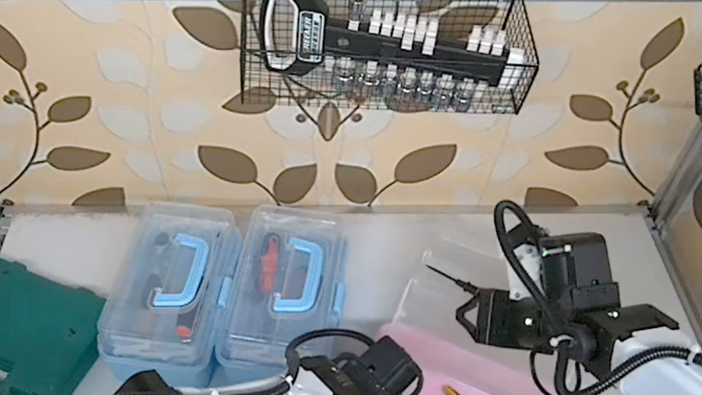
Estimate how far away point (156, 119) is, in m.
1.119
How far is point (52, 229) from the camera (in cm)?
121.8
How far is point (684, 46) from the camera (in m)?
1.015
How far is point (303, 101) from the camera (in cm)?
110.8
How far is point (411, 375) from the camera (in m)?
0.763
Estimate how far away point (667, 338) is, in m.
0.618
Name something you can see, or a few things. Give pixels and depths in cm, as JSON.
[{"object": "green tool case", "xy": [31, 336], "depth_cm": 100.4}, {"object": "black socket set holder", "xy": [298, 37], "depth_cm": 88.0}, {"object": "orange screwdriver far box", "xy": [268, 263], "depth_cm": 105.8}]
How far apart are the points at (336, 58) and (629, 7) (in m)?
0.422
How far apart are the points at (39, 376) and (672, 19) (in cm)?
101.4
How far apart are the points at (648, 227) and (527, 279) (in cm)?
66.1
